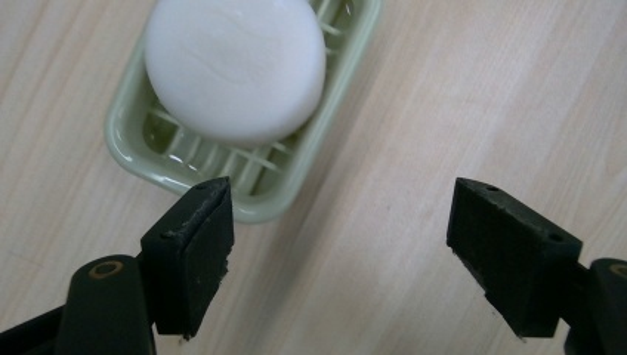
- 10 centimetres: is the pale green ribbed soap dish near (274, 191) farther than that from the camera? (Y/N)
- Y
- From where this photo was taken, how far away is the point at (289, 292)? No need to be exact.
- Approximately 17 centimetres
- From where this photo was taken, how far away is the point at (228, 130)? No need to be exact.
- Approximately 11 centimetres
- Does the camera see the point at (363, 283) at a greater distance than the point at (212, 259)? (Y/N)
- Y
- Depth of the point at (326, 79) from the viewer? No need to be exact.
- Approximately 13 centimetres
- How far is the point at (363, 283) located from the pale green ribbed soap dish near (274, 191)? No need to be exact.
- Approximately 7 centimetres
